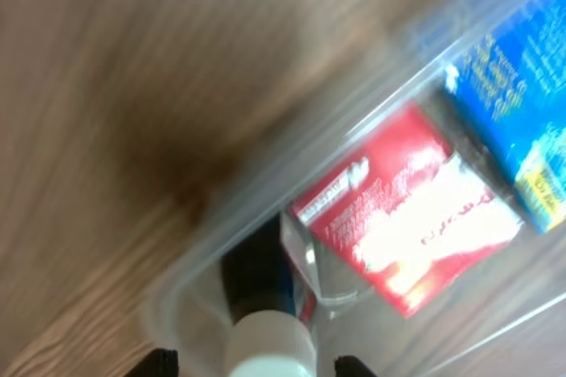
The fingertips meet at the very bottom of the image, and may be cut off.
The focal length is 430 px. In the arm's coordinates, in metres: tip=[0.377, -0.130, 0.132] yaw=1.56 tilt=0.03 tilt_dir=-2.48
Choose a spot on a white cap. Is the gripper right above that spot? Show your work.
White cap: at (271, 352)
Spot straight below the gripper: (256, 170)
Error right in the image ≈ 0.006 m
Error up in the image ≈ -0.020 m
Image right, in the arm's axes = (cos(yaw), sin(yaw)) = (cos(1.56), sin(1.56)) = (0.011, 1.000)
Image up, in the arm's axes = (-sin(yaw), cos(yaw)) = (-1.000, 0.011)
Move = error right × image right + error up × image up = 0.006 × (0.011, 1.000) + (-0.020) × (-1.000, 0.011) = (0.020, 0.006) m
New position = tip + move = (0.377, -0.130) + (0.020, 0.006) = (0.397, -0.124) m
Distance to move = √(0.020² + 0.006²) = 0.021 m
Lined up (within 0.02 m)? 0.021 ≥ 0.02, so no
